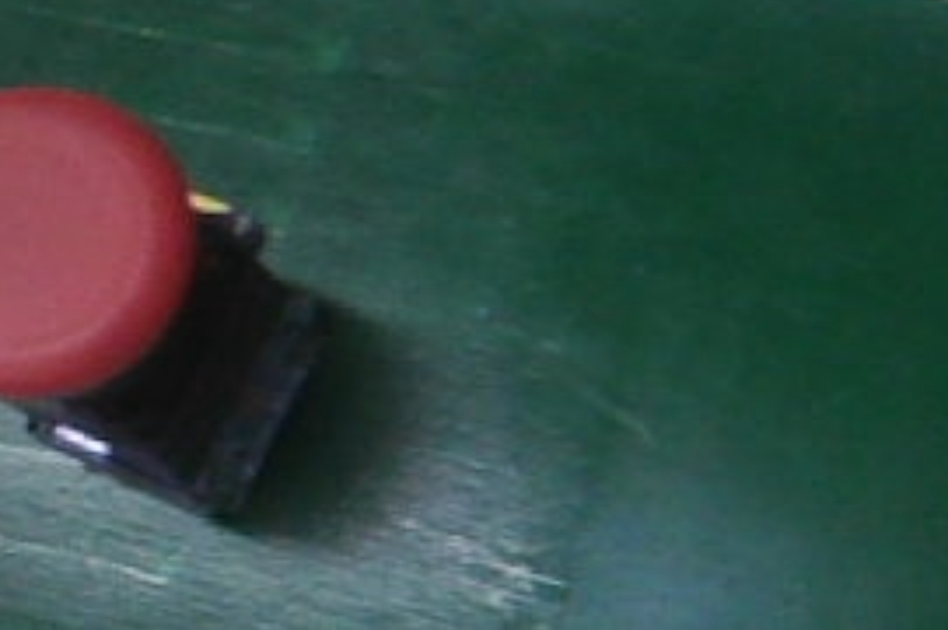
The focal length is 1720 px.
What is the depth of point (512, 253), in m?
0.275
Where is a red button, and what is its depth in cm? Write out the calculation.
Position in the image: (33, 246)
Edge pixels: (31, 89), (31, 397)
Span in the image = 397 - 89 = 308 px
True span ~ 3.6 cm
Depth = focal length * true span / span in the image = 1720 * 3.6 / 308 = 20.1 cm
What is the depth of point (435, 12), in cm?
28.4
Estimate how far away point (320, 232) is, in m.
0.276
